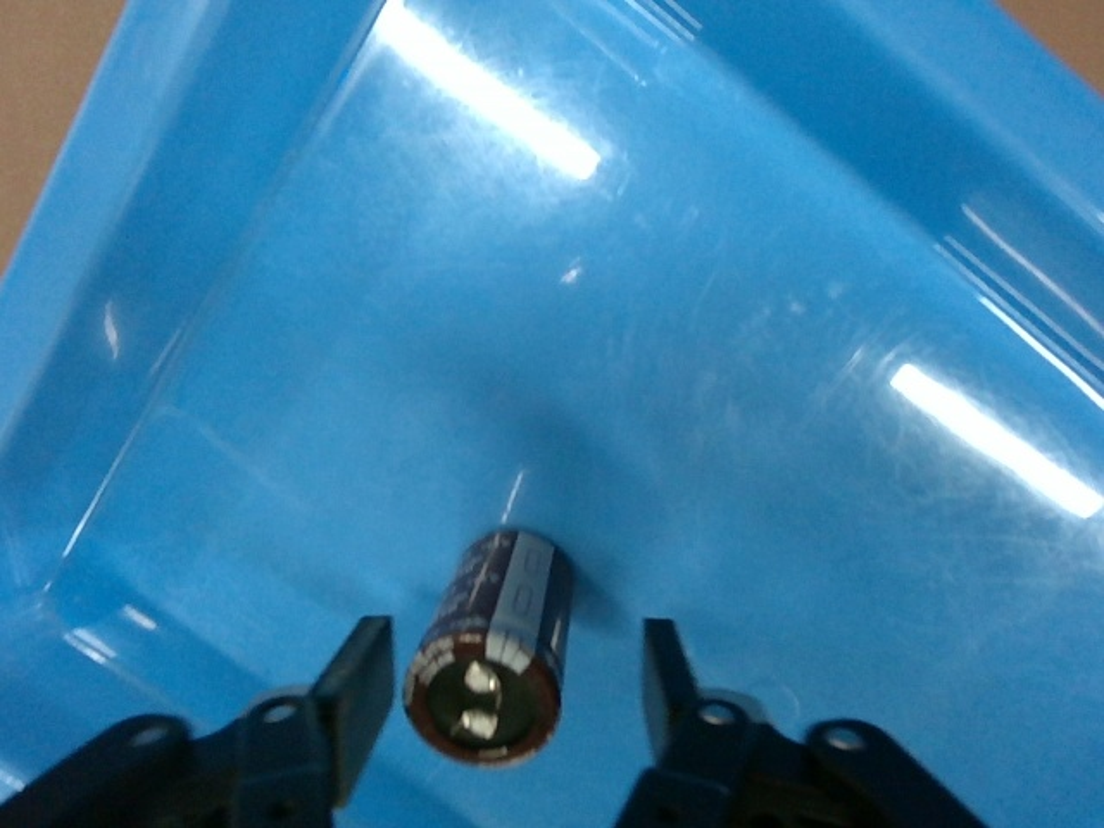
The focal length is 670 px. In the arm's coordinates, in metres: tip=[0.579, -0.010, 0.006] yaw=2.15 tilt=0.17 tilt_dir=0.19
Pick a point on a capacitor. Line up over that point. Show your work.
Capacitor: pixel (492, 647)
Going straight down, the gripper lands at: (515, 674)
Offset right in the picture ≈ 0.001 m
Offset up in the picture ≈ 0.028 m
Picture right, in the arm's axes = (cos(yaw), sin(yaw)) = (cos(2.15), sin(2.15)) = (-0.547, 0.837)
Picture up, in the arm's axes = (-sin(yaw), cos(yaw)) = (-0.837, -0.547)
Move = offset right · picture right + offset up · picture up = 0.001 · (-0.547, 0.837) + 0.028 · (-0.837, -0.547) = (-0.024, -0.014) m
Goal = tip + move = (0.579, -0.010) + (-0.024, -0.014) = (0.555, -0.024) m
Length of the move = √((-0.024)² + (-0.014)²) = 0.028 m
Lined up to begin with (within 0.02 m)? 0.028 ≥ 0.02, so no
